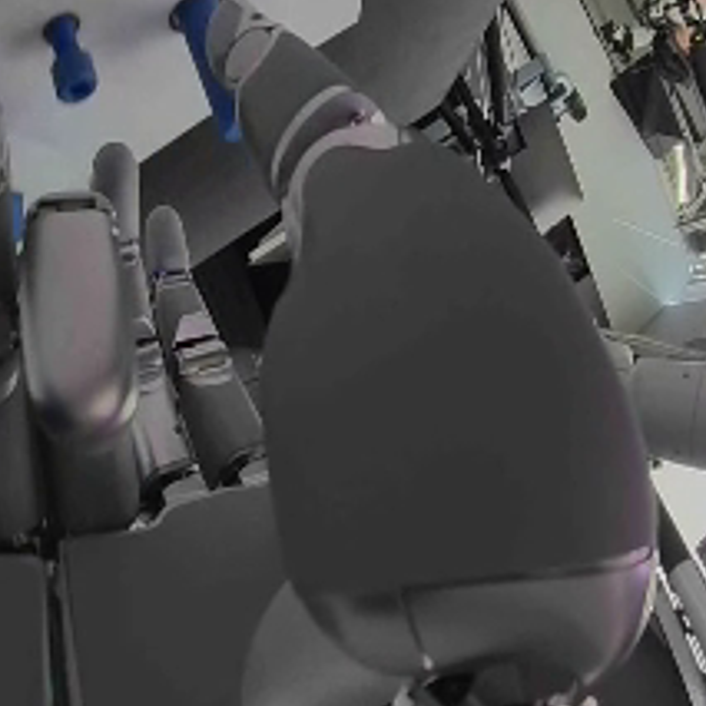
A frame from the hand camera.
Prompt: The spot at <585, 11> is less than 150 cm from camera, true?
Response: no

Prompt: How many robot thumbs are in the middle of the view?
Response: There is one robot thumb there.

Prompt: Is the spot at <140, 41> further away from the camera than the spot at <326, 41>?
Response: no

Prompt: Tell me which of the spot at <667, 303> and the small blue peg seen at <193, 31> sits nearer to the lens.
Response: the small blue peg seen at <193, 31>

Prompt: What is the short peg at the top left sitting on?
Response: a white surface

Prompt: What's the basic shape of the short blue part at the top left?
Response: cylindrical

